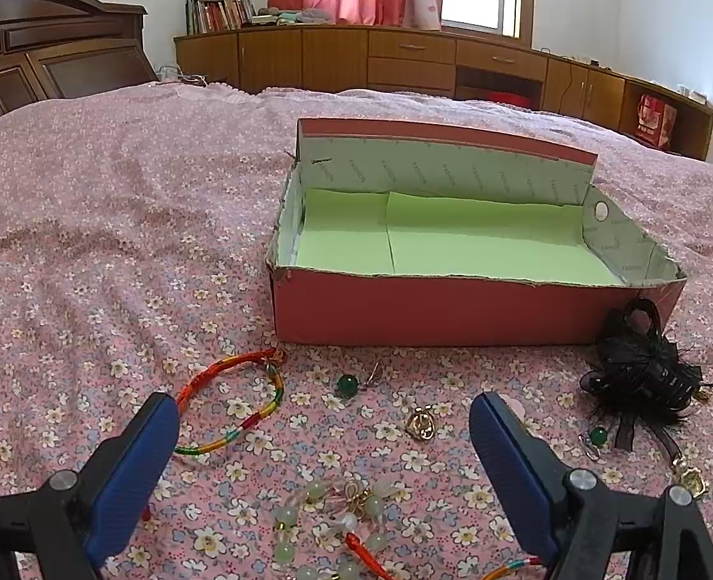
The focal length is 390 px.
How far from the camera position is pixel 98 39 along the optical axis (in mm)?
1037

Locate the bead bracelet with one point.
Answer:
(327, 526)

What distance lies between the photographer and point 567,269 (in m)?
0.289

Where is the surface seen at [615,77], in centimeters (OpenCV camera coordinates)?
(156.8, -124.1, 168.5)

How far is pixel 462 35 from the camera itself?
1.872 m

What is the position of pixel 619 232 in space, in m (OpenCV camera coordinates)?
(0.233, -0.051, 0.286)

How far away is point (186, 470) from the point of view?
14.3 centimetres

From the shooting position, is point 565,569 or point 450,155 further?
point 450,155

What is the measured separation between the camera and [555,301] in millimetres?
187

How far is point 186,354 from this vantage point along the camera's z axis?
7.57 inches

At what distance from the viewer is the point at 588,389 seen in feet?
0.591

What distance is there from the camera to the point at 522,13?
2045 millimetres

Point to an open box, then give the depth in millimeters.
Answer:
(429, 316), 194 millimeters

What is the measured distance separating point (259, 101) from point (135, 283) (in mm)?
981

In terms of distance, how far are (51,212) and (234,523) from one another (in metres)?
0.392

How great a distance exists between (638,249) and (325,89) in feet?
7.037

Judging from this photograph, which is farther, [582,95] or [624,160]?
[582,95]

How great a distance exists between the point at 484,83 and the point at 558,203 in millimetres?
2260

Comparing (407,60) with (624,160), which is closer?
(624,160)

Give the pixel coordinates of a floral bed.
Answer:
[9, 284]
